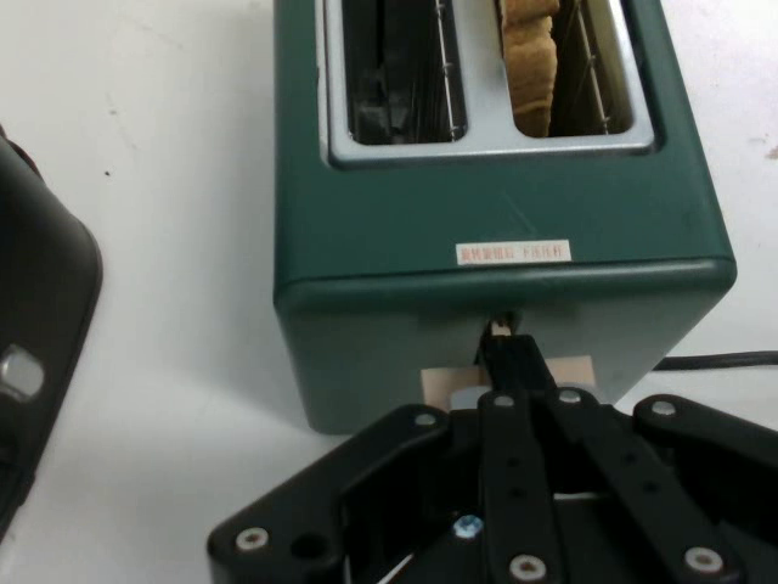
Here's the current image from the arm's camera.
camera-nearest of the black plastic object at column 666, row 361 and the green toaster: the green toaster
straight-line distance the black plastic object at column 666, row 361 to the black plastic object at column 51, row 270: 27.5 centimeters
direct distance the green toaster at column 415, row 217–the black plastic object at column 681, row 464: 9.1 centimeters
